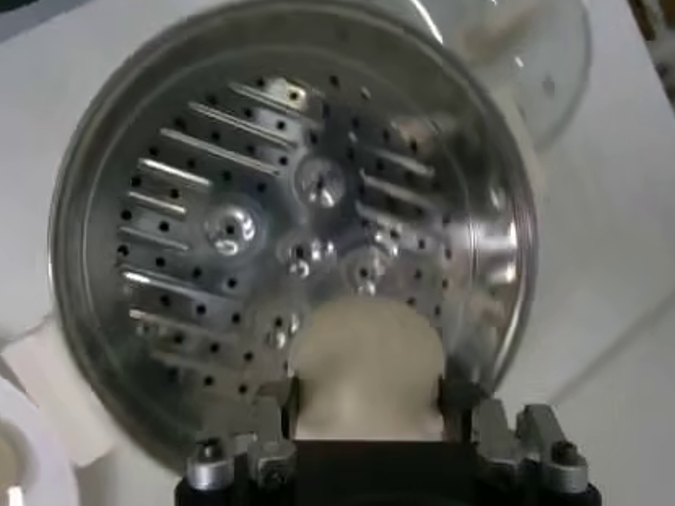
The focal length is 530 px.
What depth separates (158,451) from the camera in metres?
0.283

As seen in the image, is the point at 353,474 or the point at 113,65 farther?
the point at 113,65

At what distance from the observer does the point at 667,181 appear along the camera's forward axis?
2.177ft

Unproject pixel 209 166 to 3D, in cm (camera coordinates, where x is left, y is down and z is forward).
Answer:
(8.6, -5.7, 35.9)

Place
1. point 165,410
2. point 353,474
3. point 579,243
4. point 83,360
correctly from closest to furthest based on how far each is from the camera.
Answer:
point 353,474, point 83,360, point 165,410, point 579,243

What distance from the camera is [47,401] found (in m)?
0.289

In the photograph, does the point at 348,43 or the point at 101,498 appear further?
the point at 101,498

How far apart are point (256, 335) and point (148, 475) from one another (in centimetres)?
22.4

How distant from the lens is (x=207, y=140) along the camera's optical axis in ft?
1.174

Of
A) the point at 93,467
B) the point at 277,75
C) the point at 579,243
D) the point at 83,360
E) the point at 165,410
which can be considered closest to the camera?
the point at 83,360

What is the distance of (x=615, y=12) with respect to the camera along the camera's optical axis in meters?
0.632

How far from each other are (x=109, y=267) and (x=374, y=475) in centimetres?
24.6

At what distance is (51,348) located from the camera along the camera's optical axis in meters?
0.285

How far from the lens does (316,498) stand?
0.456 feet

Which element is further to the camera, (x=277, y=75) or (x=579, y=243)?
(x=579, y=243)

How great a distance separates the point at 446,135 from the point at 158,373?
257 mm

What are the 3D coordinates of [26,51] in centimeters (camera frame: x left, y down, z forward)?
(26.5, -17.1, 45.7)

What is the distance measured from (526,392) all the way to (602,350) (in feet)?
0.388

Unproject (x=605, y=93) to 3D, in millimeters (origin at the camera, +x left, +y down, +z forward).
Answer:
(-320, -189, 631)

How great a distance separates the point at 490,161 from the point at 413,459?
0.256m

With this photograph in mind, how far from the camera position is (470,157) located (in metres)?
0.380

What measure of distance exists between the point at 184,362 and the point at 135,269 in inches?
2.72

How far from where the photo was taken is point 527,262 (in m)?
0.355
